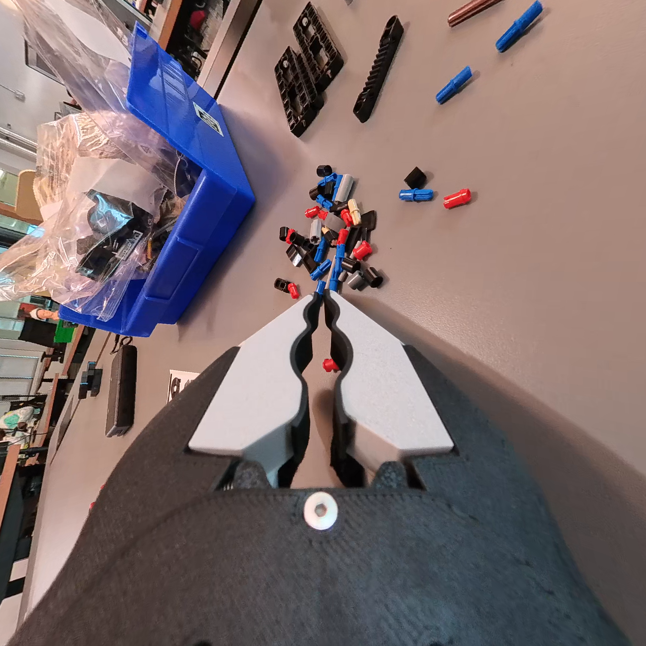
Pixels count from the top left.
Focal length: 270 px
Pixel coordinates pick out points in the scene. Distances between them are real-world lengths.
(1) How distant is pixel (290,423) from pixel (453,144)? Tell me briefly.
Solution: Straight line: 13.9cm.
(2) is pixel (453,144) more distant from the lens than pixel (638,516)
Solution: Yes.
(3) For this image, determine the depth of pixel (264,2). Tell me briefly.
Solution: Roughly 33.1cm from the viewpoint.
(4) Pixel (290,423) — depth? Tell me briefly.
Solution: Approximately 6.9cm.
(5) Camera distance of pixel (278,5)? Tell me briefly.
Solution: About 29.9cm from the camera.
